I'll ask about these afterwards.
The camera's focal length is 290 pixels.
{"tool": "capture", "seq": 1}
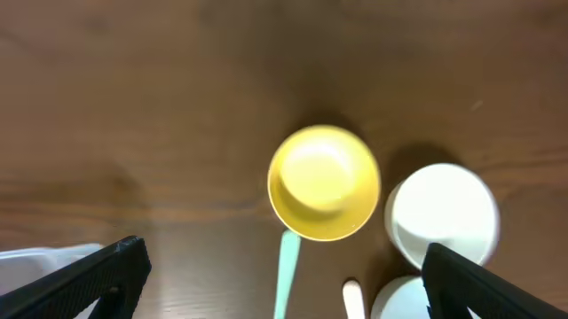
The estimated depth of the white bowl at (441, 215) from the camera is 14 inches.
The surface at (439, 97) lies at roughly 15 inches from the camera.
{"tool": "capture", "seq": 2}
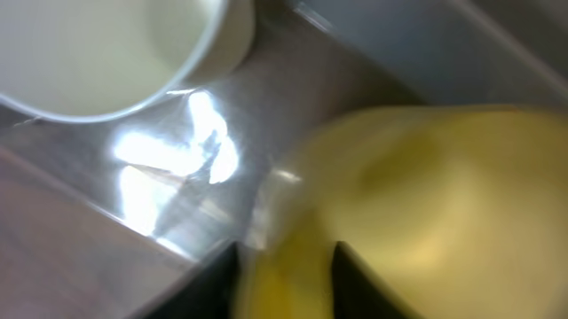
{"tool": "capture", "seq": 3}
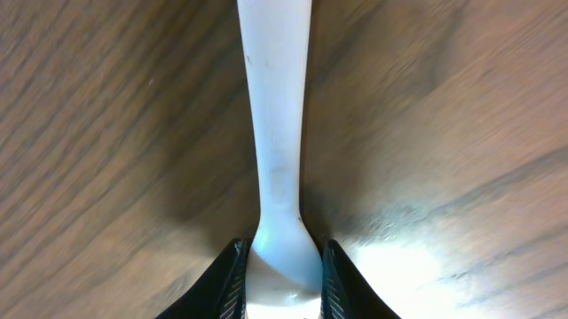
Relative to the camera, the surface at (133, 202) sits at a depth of 4 inches.
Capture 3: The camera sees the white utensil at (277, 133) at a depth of 3 inches.
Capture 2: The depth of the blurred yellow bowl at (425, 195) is 6 inches.
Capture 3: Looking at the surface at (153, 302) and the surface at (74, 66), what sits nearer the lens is the surface at (74, 66).
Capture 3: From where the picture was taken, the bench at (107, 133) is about 4 inches away.
